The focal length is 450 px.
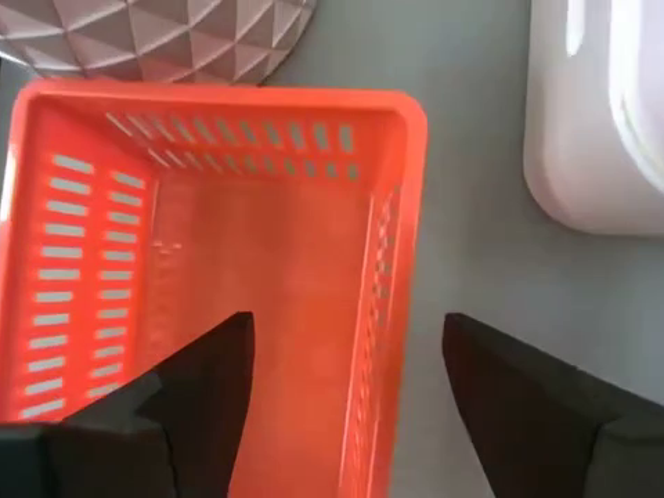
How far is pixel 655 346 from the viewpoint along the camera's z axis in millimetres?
149

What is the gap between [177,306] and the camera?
17.1cm

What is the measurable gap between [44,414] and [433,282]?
0.134 metres

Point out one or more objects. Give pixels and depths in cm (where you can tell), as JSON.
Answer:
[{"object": "orange basket", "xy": [209, 237], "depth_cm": 17.2}, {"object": "plant pot", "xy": [140, 33], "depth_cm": 11.5}, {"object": "white basket", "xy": [638, 125]}]

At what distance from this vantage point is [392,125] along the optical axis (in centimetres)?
11.3

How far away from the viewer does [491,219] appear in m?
0.159

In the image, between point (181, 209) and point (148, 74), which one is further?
point (181, 209)

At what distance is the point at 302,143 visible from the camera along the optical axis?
0.436 feet

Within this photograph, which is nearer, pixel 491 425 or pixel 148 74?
pixel 491 425

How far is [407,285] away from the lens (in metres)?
0.101

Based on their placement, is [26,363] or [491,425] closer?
[491,425]

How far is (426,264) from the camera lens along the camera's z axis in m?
0.161

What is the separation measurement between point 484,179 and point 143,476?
14.2 centimetres

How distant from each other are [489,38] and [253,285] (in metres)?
0.123

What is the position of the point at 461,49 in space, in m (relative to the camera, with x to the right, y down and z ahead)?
(0.046, -0.071, 0.162)

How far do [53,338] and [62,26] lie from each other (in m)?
0.090

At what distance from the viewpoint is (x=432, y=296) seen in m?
0.160

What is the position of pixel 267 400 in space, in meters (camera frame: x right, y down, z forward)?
(-0.024, 0.057, 0.167)
